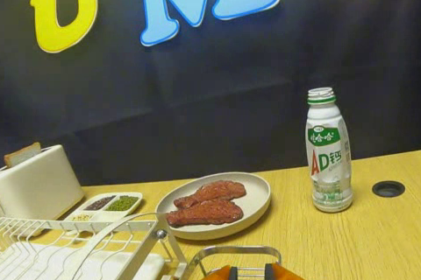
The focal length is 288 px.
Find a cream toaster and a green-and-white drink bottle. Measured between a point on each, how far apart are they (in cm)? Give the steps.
Cream toaster: at (34, 182), depth ≈ 48.1 cm
Green-and-white drink bottle: at (329, 152), depth ≈ 36.4 cm
Offset in the image plane ≈ 56.6 cm
Depth offset = 48.1 − 36.4 = 11.7 cm
Distance = √(offset in the image plane² + depth offset²) = √(56.6² + 11.7²) = 57.8 cm
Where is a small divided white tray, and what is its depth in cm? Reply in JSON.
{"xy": [107, 205], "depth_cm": 53.8}
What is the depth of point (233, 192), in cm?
50.0
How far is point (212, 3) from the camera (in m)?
0.531
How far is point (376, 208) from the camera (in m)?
0.387
